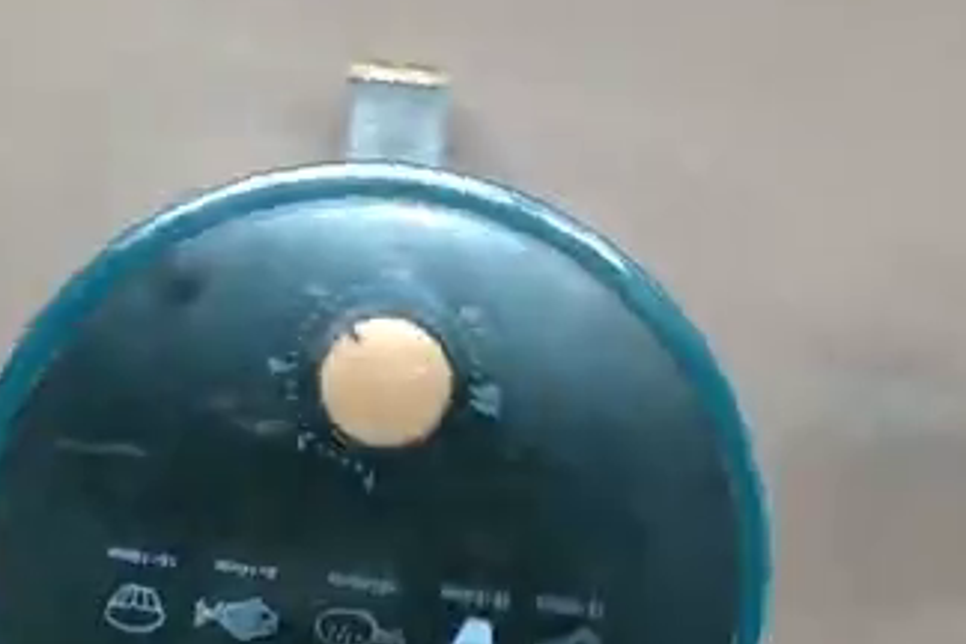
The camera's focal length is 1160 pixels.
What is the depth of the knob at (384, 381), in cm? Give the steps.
Physical span ≈ 3.0 cm
Edge pixels: (320, 381), (451, 381)
Apparent span = 451 - 320 = 131 px
Depth = focal length · physical span / apparent span = 1160 · 3.0 / 131 = 26.6 cm
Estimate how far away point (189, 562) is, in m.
0.292
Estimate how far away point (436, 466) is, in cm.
29.2
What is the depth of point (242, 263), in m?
0.286
